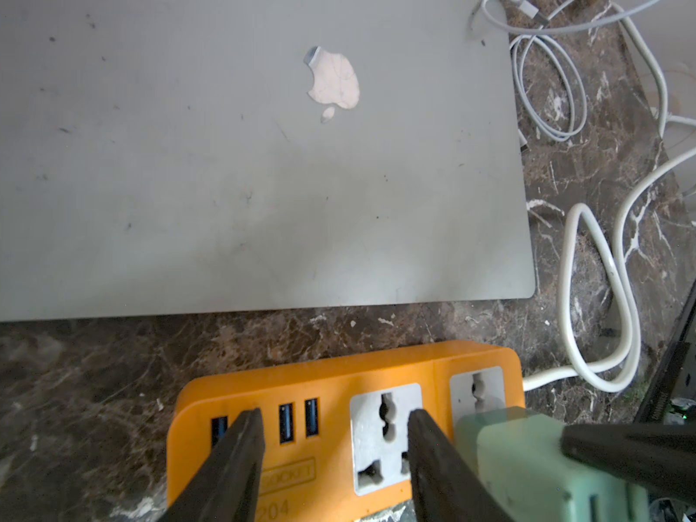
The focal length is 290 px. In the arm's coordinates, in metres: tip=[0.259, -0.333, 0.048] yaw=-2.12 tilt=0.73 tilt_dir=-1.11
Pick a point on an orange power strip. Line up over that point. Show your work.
Orange power strip: pixel (324, 374)
Where the gripper would land: (316, 412)
Gap right in the image ≈ 0.006 m
Gap up in the image ≈ 0.012 m
Image right, in the arm's axes = (cos(yaw), sin(yaw)) = (cos(-2.12), sin(-2.12)) = (-0.522, -0.853)
Image up, in the arm's axes = (-sin(yaw), cos(yaw)) = (0.853, -0.522)
Move = gap right * image right + gap up * image up = 0.006 * (-0.522, -0.853) + 0.012 * (0.853, -0.522) = (0.007, -0.011) m
Target = tip + move = (0.259, -0.333) + (0.007, -0.011) = (0.266, -0.344) m
Length of the move = sqrt(0.007^2 + (-0.011)^2) = 0.013 m
Lined up to begin with (within 0.02 m)? 0.013 < 0.02, so yes
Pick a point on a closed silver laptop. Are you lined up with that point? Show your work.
Closed silver laptop: pixel (189, 158)
Where the gripper would land: (316, 412)
Gap right in the image ≈ -0.046 m
Gap up in the image ≈ 0.091 m
Image right, in the arm's axes = (cos(yaw), sin(yaw)) = (cos(-2.12), sin(-2.12)) = (-0.522, -0.853)
Image up, in the arm's axes = (-sin(yaw), cos(yaw)) = (0.853, -0.522)
Move = gap right * image right + gap up * image up = -0.046 * (-0.522, -0.853) + 0.091 * (0.853, -0.522) = (0.102, -0.008) m
Target = tip + move = (0.259, -0.333) + (0.102, -0.008) = (0.361, -0.341) m
Length of the move = sqrt(0.102^2 + (-0.008)^2) = 0.102 m
Lined up (within 0.02 m)? 0.102 >= 0.02, so no
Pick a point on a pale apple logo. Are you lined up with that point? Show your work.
Pale apple logo: pixel (335, 83)
Where the gripper would land: (316, 412)
Gap right in the image ≈ 0.018 m
Gap up in the image ≈ 0.141 m
Image right, in the arm's axes = (cos(yaw), sin(yaw)) = (cos(-2.12), sin(-2.12)) = (-0.522, -0.853)
Image up, in the arm's axes = (-sin(yaw), cos(yaw)) = (0.853, -0.522)
Move = gap right * image right + gap up * image up = 0.018 * (-0.522, -0.853) + 0.141 * (0.853, -0.522) = (0.111, -0.089) m
Target = tip + move = (0.259, -0.333) + (0.111, -0.089) = (0.370, -0.422) m
Length of the move = sqrt(0.111^2 + (-0.089)^2) = 0.142 m
Lined up (within 0.02 m)? 0.142 >= 0.02, so no
